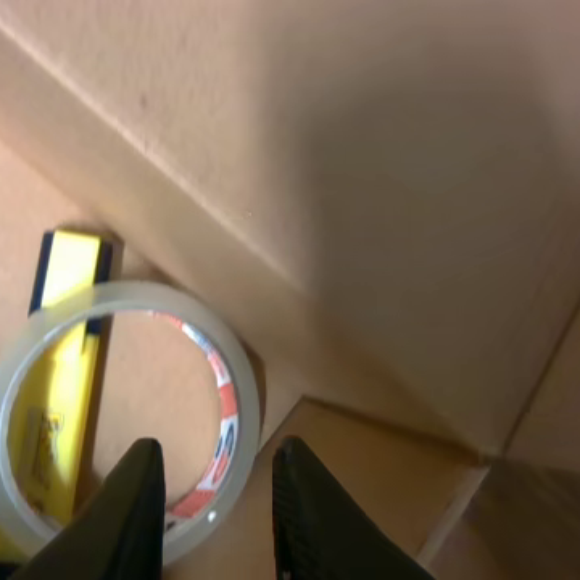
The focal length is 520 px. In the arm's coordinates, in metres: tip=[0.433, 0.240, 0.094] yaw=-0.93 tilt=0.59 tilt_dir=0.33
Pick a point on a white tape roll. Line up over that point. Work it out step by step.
White tape roll: at (200, 509)
Where the gripper would land: (162, 416)
Offset right in the image: about 0.012 m
Offset up in the image: about -0.030 m
Image right, in the arm's axes = (cos(yaw), sin(yaw)) = (cos(-0.93), sin(-0.93)) = (0.598, -0.802)
Image up, in the arm's axes = (-sin(yaw), cos(yaw)) = (0.802, 0.598)
Move = offset right * image right + offset up * image up = 0.012 * (0.598, -0.802) + (-0.030) * (0.802, 0.598) = (-0.017, -0.028) m
Target = tip + move = (0.433, 0.240) + (-0.017, -0.028) = (0.416, 0.212) m
Distance to move = sqrt((-0.017)^2 + (-0.028)^2) = 0.033 m
Lined up before the move (within 0.02 m)? 0.033 >= 0.02, so no
